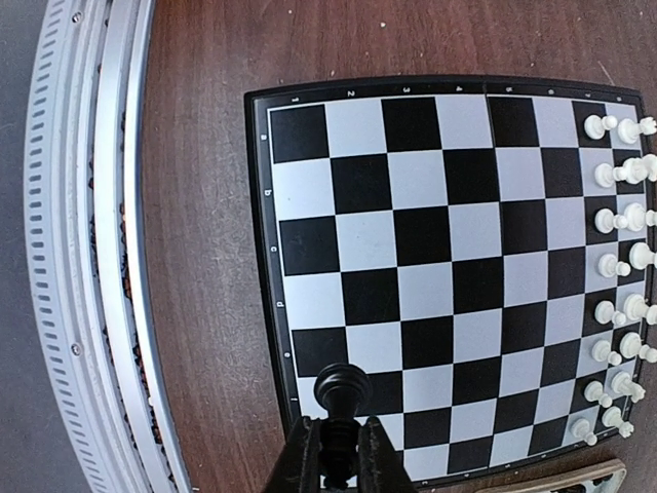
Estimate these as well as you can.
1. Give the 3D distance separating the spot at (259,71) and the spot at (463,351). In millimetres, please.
215 mm
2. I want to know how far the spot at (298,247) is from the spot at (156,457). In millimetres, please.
227 mm
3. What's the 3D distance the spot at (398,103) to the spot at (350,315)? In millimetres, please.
123 mm
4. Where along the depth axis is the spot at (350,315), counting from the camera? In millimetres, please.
194 mm
